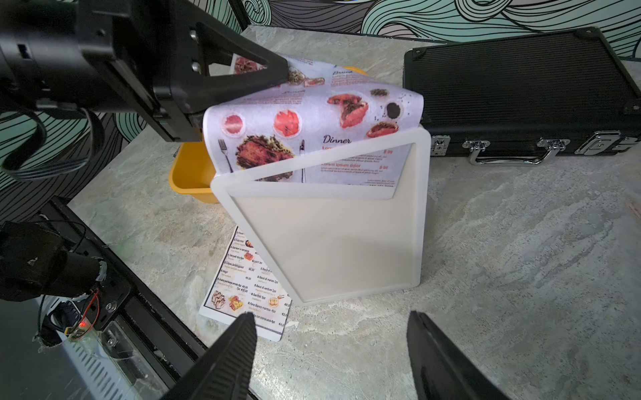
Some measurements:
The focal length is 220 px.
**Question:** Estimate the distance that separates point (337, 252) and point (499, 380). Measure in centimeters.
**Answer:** I get 22.0 centimeters.

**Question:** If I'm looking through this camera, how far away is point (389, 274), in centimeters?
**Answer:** Roughly 27.0 centimeters from the viewpoint.

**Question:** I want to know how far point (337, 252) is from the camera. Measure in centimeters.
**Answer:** Approximately 23.3 centimeters.

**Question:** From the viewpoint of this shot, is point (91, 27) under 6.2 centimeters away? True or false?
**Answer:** False.

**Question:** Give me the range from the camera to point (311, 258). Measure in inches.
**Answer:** It's about 9.3 inches away.

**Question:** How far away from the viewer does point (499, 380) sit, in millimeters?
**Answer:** It's about 243 millimeters away.

